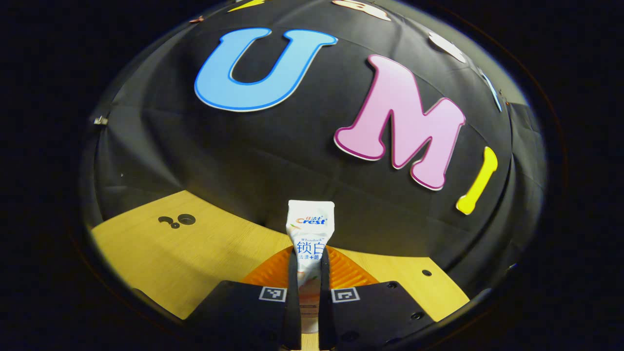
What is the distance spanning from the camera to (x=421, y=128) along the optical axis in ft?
0.957

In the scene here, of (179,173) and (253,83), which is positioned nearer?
(253,83)

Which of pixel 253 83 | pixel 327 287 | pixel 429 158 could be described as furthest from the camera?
pixel 429 158

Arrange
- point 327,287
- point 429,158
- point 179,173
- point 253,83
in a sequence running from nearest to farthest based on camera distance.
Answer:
point 327,287, point 253,83, point 429,158, point 179,173

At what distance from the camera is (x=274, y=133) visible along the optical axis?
0.328m

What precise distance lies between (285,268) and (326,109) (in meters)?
0.324

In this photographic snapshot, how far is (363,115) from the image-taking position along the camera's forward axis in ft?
0.989

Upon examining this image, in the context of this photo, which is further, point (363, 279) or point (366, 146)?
point (366, 146)

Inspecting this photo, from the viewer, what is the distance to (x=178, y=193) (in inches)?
15.37

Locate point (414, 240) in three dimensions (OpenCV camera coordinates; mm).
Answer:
(359, 243, 415)

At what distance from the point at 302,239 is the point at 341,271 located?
4.7 centimetres

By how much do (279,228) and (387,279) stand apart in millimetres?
375

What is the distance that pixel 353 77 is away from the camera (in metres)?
0.271

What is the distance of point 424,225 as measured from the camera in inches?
15.31

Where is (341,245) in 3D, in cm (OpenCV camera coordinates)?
(9.3, 23.5, 43.6)

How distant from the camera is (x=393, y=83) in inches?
10.36

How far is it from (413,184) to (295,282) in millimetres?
388

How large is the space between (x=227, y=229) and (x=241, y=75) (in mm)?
447

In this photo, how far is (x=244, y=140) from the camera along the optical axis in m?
0.337

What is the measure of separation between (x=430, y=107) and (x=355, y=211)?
0.372 m

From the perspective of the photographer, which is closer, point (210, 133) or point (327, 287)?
point (327, 287)

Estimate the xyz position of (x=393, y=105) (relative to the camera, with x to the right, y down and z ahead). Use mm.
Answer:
(189, -191, 284)

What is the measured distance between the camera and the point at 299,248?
118 millimetres
